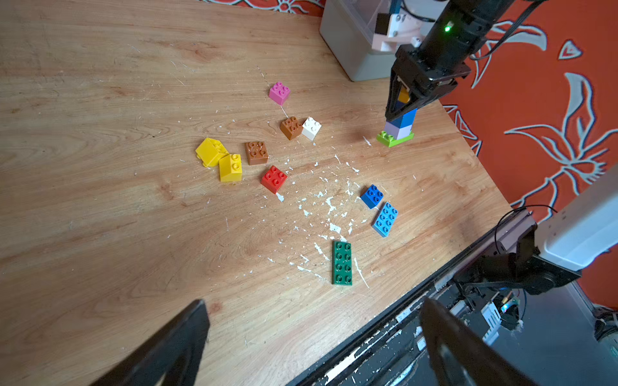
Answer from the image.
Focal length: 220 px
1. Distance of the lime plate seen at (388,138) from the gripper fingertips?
39.2cm.
